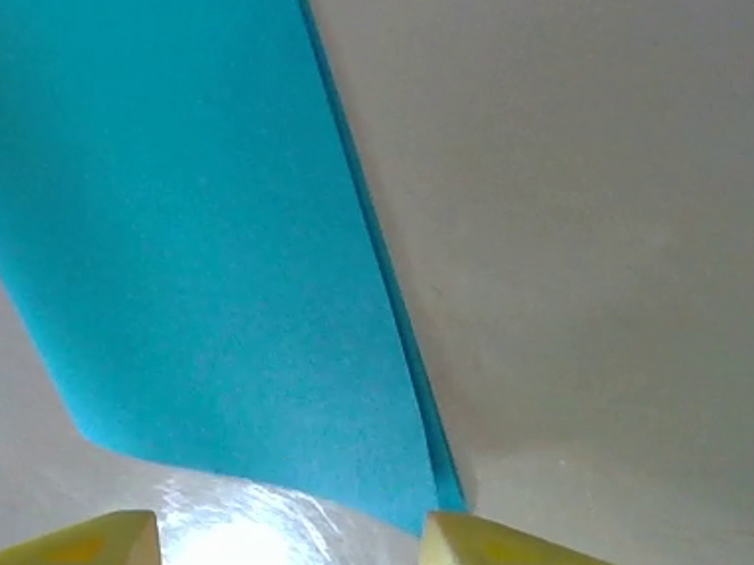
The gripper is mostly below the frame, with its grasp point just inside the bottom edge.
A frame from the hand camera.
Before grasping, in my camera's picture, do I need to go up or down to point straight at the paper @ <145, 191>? up
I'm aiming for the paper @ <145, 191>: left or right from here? left
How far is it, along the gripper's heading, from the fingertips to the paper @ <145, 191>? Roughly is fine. about 46 millimetres
